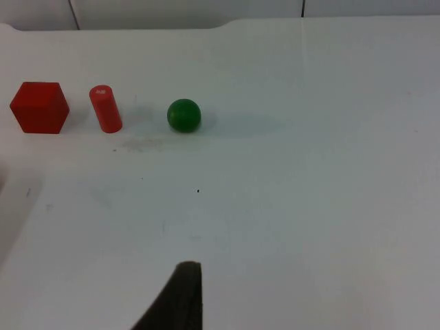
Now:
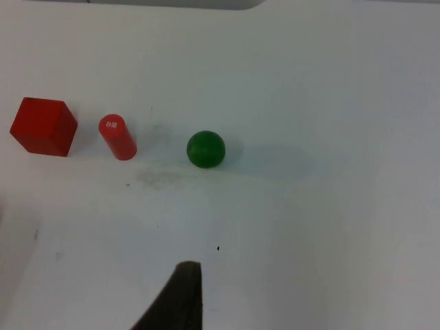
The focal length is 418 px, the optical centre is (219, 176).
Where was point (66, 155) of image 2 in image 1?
[58, 132]
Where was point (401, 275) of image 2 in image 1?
[363, 198]
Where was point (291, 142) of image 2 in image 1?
[258, 111]
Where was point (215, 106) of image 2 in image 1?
[191, 91]
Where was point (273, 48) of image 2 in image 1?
[238, 50]
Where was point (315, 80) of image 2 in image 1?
[275, 69]
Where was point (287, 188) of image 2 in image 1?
[257, 143]
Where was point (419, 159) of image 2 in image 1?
[368, 115]
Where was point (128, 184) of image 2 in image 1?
[115, 150]
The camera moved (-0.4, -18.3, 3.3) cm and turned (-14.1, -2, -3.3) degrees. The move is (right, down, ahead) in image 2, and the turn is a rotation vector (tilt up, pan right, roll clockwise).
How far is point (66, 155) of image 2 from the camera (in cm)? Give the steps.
In image 1: (58, 132)
Lens distortion: small
Without the rotation = (58, 132) rotated by (14.1, 2, 3.3) degrees = (71, 15)
Shift in y = 15 − 155 = -140 px
Pixels from centre = 15 − 176 = -161 px
Depth = (focal length × move down − pixels from centre × move ahead) ÷ shift = (418 × (-18.3) − (-161) × 3.3) ÷ (-140) = (-7649.4 − (-531.3)) ÷ (-140) = -7118.1 ÷ (-140) = 50.8 cm
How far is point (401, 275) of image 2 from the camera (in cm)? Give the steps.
In image 1: (363, 198)
Lens distortion: small
Without the rotation = (363, 198) rotated by (14.1, 2, 3.3) degrees = (383, 103)
Shift in y = 103 − 275 = -172 px
Pixels from centre = 103 − 176 = -73 px
Depth = (focal length × move down − pixels from centre × move ahead) ÷ shift = (418 × (-18.3) − (-73) × 3.3) ÷ (-172) = (-7649.4 − (-240.9)) ÷ (-172) = -7408.5 ÷ (-172) = 43.1 cm
